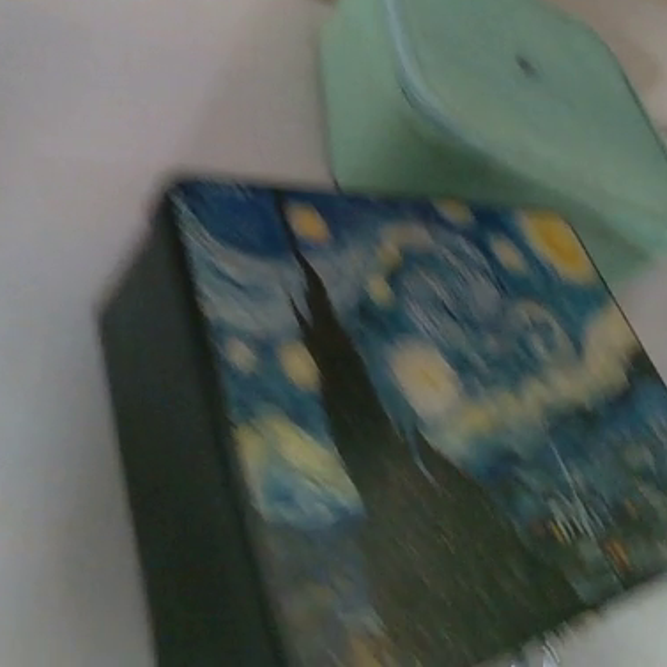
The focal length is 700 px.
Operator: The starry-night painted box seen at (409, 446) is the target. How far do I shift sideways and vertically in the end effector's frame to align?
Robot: 2.8 cm to the right, then 8.9 cm down.
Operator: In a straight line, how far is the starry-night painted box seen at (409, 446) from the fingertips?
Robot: 14.3 cm.
